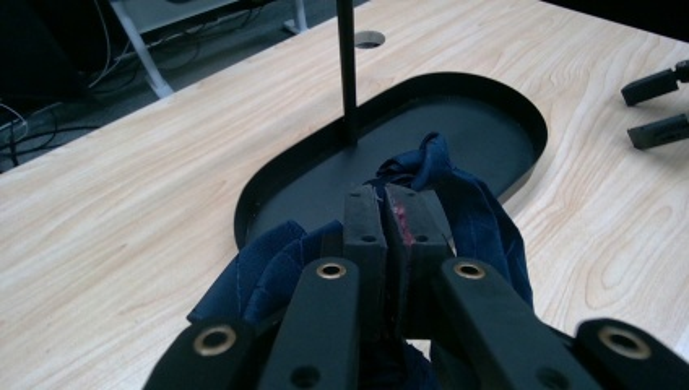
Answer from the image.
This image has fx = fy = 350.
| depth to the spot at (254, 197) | 29.5 centimeters |
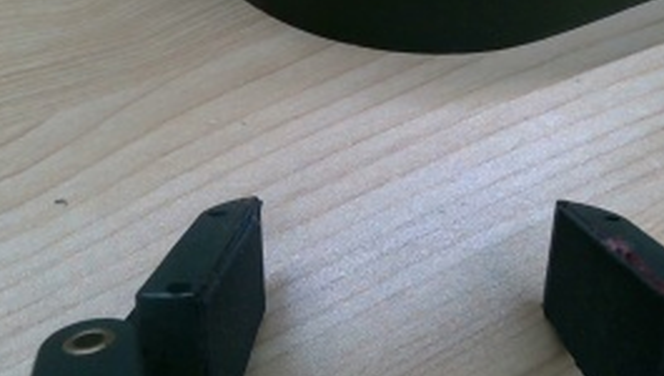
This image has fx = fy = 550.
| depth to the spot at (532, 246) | 11.2 centimeters |
